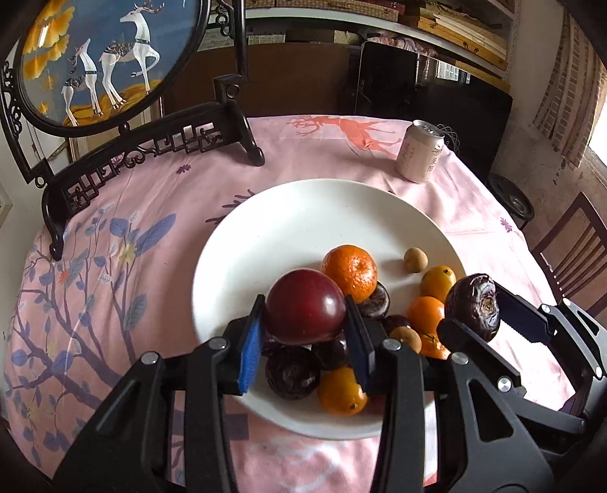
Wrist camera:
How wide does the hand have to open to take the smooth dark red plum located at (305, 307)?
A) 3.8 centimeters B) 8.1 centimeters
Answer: A
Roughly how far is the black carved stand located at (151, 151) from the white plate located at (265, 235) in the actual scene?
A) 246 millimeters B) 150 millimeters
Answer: A
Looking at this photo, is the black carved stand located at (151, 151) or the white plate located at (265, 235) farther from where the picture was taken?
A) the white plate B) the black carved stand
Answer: B
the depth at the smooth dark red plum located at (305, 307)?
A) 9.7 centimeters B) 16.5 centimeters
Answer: A
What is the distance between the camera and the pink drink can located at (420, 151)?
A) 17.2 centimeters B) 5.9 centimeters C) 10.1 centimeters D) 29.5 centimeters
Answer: D
